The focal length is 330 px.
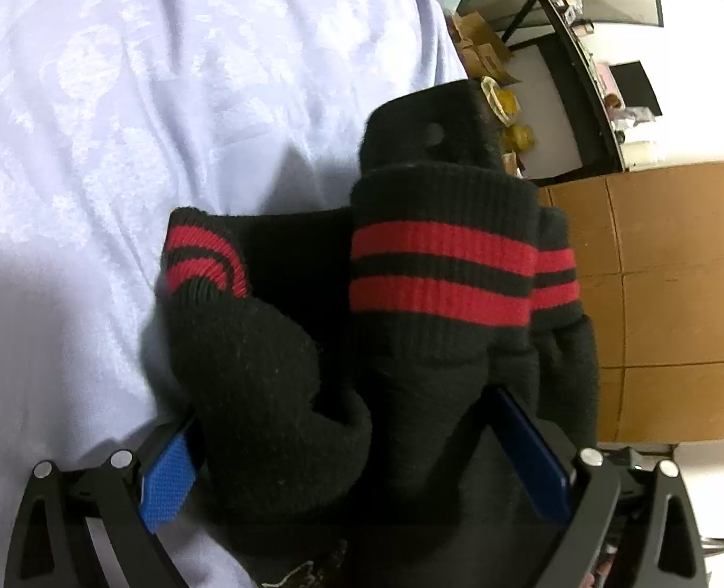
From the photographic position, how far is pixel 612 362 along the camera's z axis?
1.077 meters

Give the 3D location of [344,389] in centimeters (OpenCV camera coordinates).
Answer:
(-0.5, 2.8, 9.3)

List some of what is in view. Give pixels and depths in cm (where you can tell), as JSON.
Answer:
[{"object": "bunched black sweater", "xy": [410, 386], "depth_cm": 8.9}, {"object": "pale blue sheet", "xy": [146, 95]}]

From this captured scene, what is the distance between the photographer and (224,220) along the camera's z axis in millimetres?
106

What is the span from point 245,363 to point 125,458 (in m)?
0.046

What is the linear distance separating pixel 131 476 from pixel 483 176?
0.411 feet

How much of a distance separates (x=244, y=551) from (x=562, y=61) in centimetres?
215.4

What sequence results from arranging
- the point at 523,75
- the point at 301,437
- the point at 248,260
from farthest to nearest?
the point at 523,75 → the point at 248,260 → the point at 301,437

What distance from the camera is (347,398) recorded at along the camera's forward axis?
0.090 meters

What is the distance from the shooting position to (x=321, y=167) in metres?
0.146

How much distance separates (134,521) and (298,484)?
4.6 cm

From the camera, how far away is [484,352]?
0.311 feet

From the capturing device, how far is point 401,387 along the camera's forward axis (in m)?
0.089

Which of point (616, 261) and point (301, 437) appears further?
point (616, 261)

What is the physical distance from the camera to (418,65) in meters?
0.225

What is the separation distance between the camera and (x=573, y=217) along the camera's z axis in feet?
3.661

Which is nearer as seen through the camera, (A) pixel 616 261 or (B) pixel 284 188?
(B) pixel 284 188

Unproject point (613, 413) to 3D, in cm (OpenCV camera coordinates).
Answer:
(115.2, 52.9, 107.4)
